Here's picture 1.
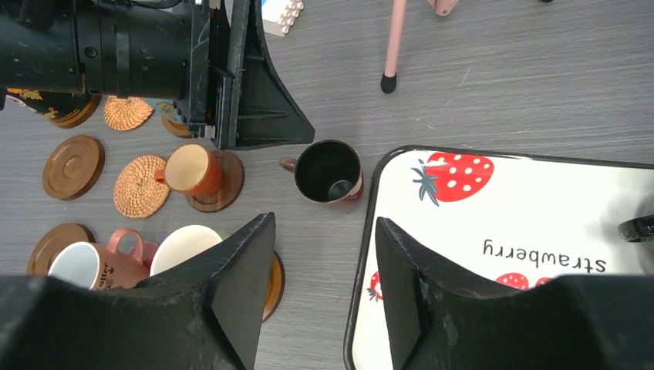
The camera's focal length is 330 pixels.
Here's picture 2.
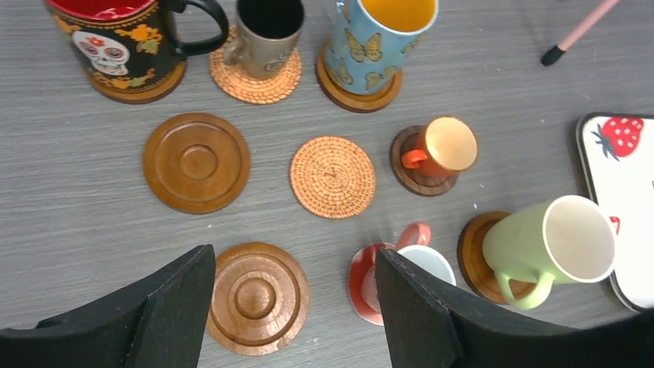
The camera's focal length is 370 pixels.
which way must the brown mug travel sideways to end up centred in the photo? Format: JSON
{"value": "left"}
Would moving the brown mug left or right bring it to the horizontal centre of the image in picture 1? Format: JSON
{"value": "right"}
